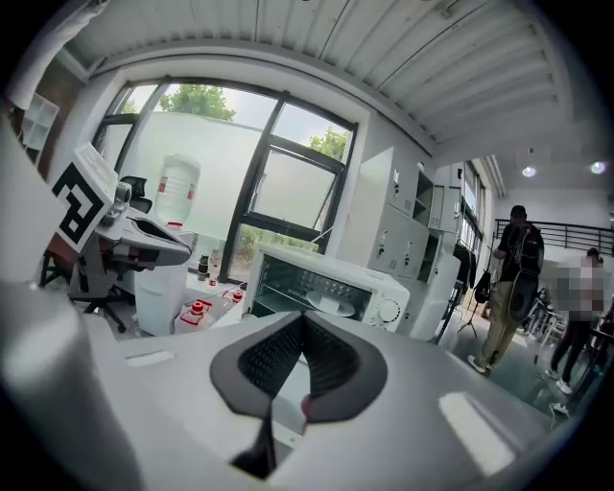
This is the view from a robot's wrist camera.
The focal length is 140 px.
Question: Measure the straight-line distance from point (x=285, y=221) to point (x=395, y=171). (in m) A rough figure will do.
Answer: About 1.03 m

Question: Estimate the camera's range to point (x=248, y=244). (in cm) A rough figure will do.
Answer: About 139 cm

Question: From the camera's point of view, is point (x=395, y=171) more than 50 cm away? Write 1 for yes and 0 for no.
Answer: 1

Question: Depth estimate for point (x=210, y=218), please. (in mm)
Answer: About 1247 mm

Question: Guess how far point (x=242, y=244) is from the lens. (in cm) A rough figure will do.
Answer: About 137 cm

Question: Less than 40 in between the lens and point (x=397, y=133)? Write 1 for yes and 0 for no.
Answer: 0

